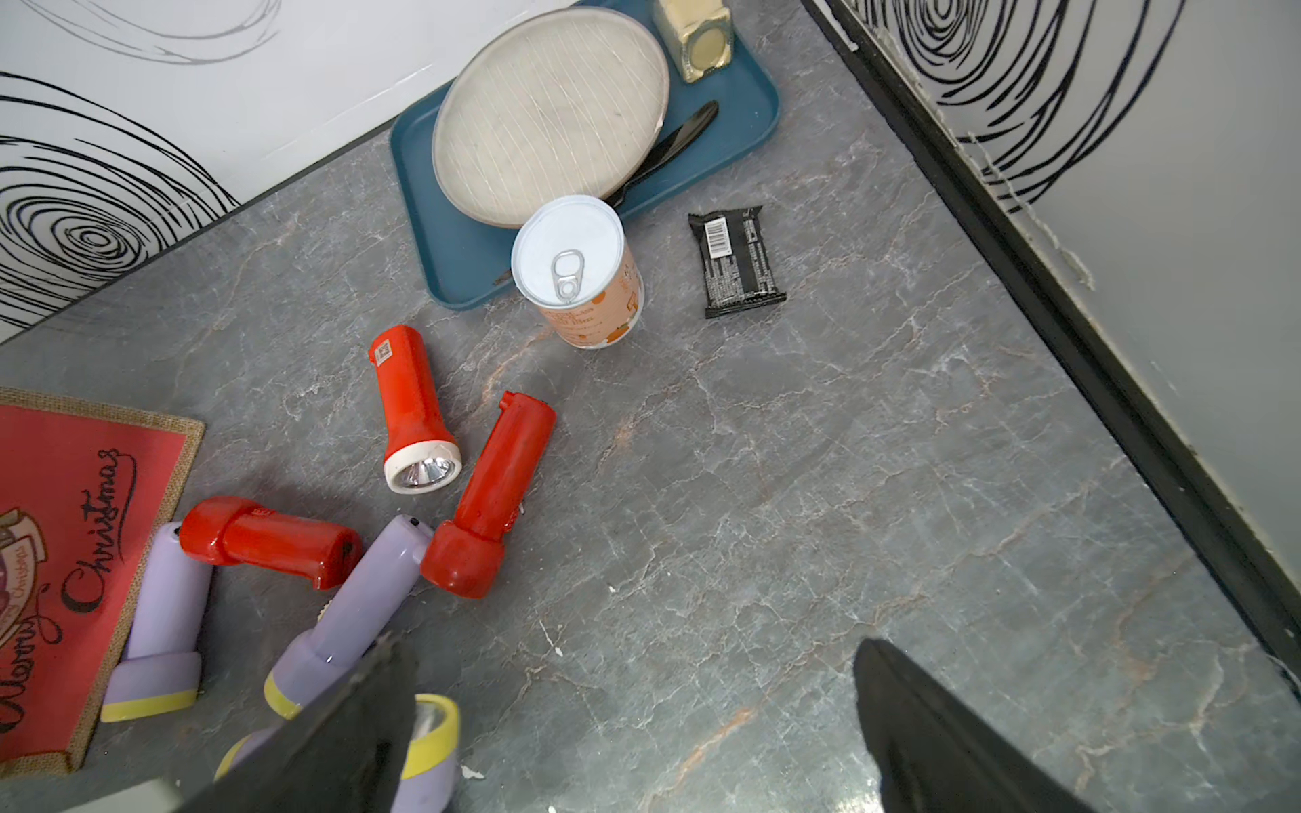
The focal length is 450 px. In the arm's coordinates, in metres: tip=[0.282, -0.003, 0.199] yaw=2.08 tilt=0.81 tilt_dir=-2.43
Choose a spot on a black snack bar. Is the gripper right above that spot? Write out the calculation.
Black snack bar: pixel (736, 261)
Where the gripper would land: (705, 603)
Offset right in the image ≈ 0.031 m
Offset up in the image ≈ 0.204 m
Image right, in the arm's axes = (cos(yaw), sin(yaw)) = (cos(2.08), sin(2.08)) = (-0.487, 0.873)
Image up, in the arm's axes = (-sin(yaw), cos(yaw)) = (-0.873, -0.487)
Move = offset right × image right + offset up × image up = 0.031 × (-0.487, 0.873) + 0.204 × (-0.873, -0.487) = (-0.193, -0.072) m
Goal = tip + move = (0.282, -0.003) + (-0.193, -0.072) = (0.089, -0.075) m
Length of the move = √((-0.193)² + (-0.072)²) = 0.206 m
Lined up (within 0.02 m)? 0.206 ≥ 0.02, so no
